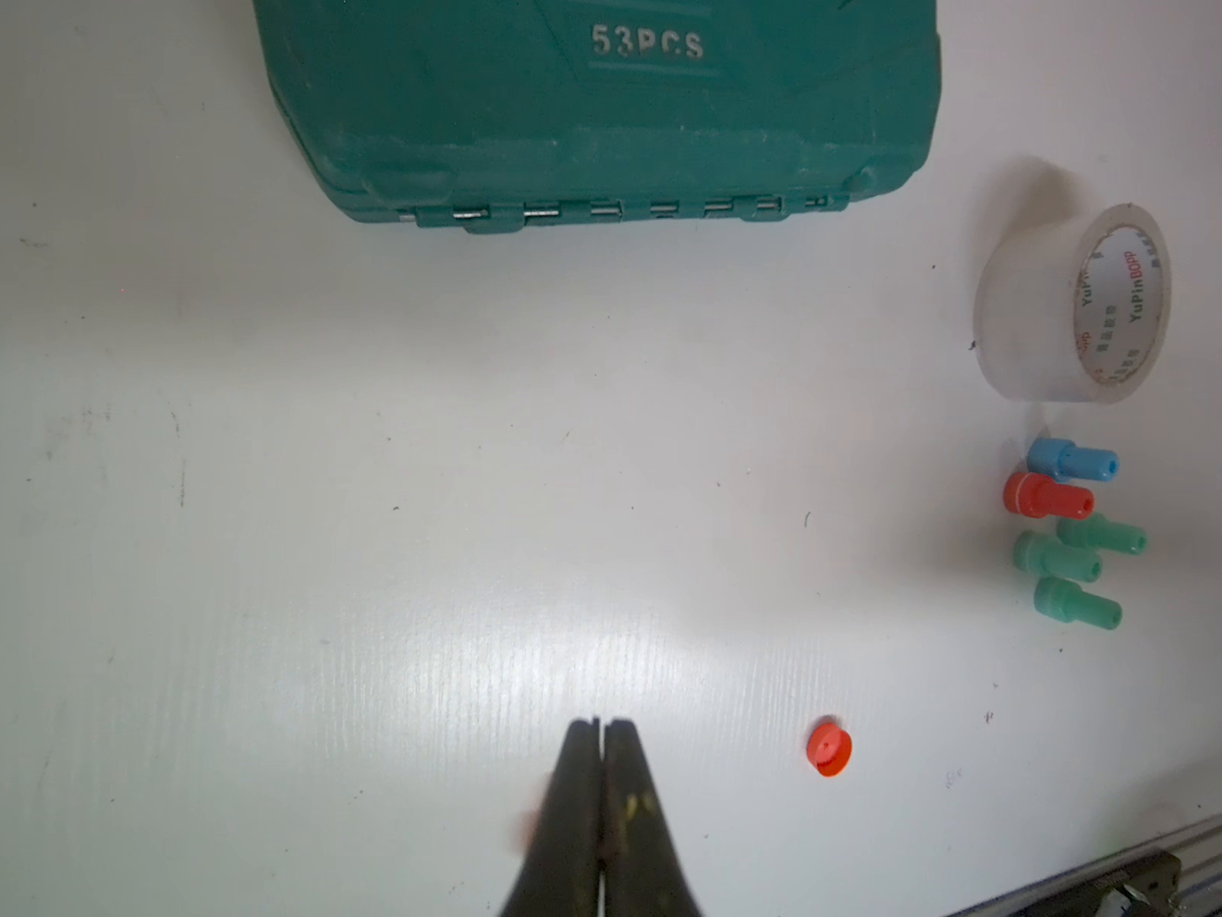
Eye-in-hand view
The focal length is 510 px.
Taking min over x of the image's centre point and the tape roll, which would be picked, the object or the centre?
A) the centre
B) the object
A)

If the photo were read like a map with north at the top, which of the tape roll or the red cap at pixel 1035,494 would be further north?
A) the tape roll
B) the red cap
A)

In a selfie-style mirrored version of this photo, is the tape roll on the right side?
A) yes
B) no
B)

